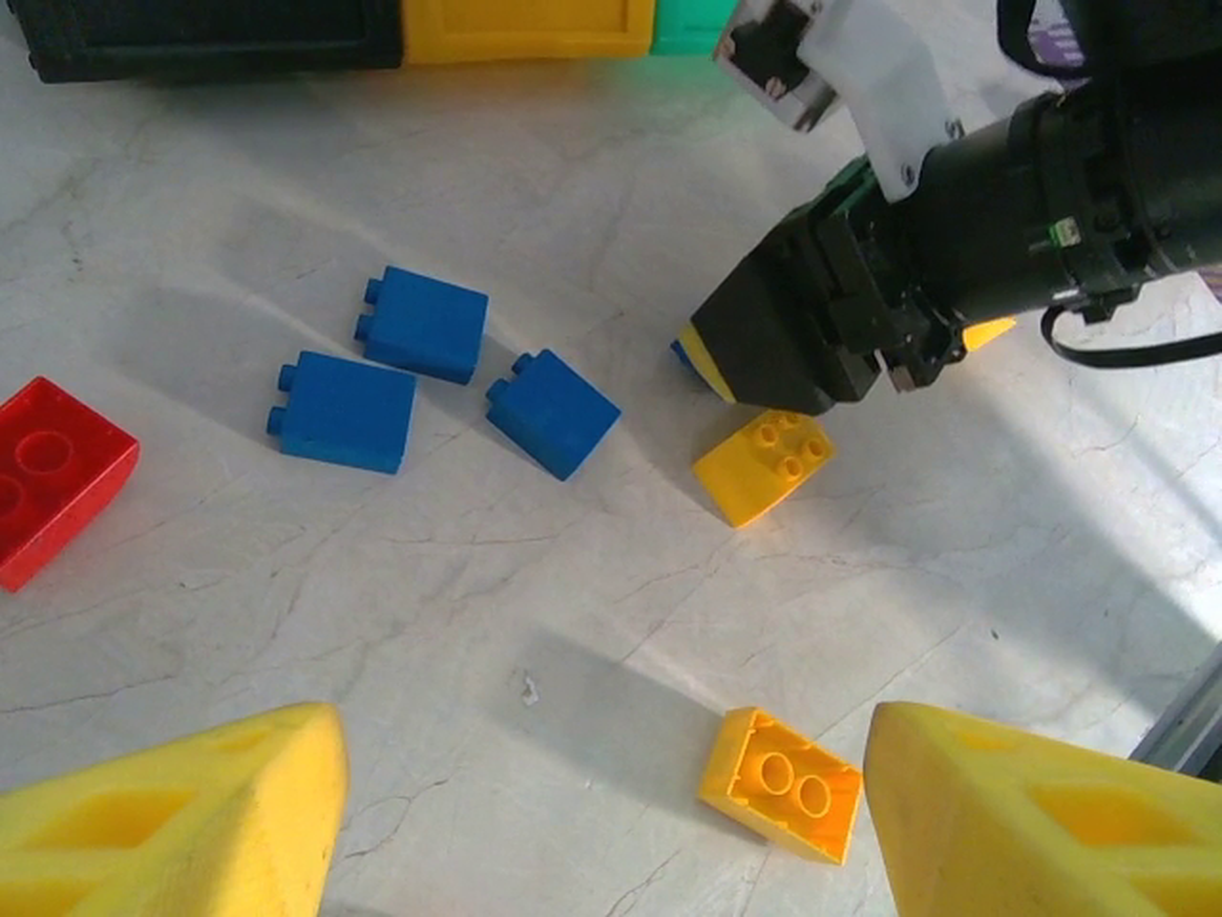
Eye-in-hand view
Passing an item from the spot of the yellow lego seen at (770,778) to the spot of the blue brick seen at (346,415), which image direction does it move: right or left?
Left

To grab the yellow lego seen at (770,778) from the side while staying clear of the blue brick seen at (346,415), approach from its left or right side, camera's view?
Right

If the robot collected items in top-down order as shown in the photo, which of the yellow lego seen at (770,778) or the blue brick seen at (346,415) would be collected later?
The yellow lego

